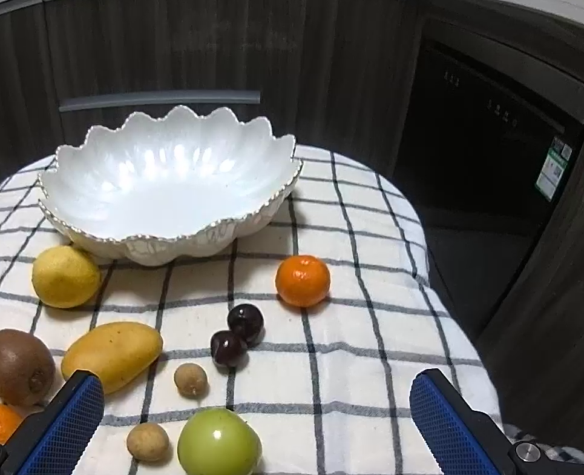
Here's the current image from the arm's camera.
- Let me know the depth of the green fruit at (217, 447). Tell me briefly.
- 6.7 inches.
- Pick the nearer of the checked cloth at (360, 366) and the kiwi at (16, 366). Tell me briefly.
- Going with the kiwi.
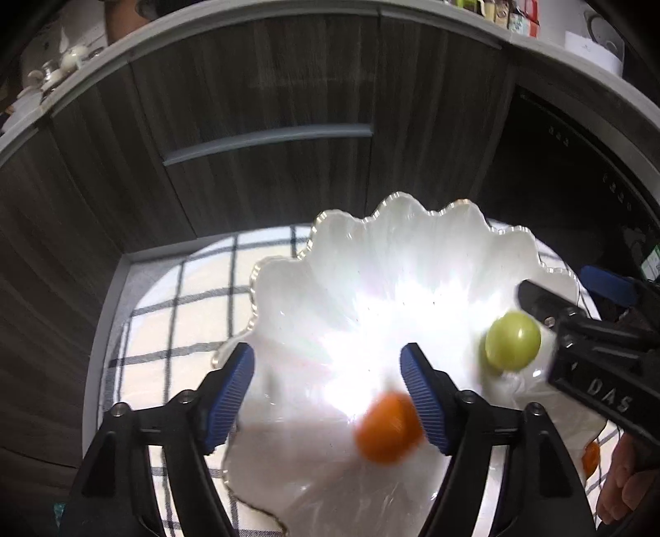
- Let me know the depth of the shell-shaped white dish at (371, 256). Tell me briefly.
- 7.9 inches.
- Pick the nearer of pixel (260, 227) and the orange fruit at (388, 428). Tell me briefly.
- Going with the orange fruit at (388, 428).
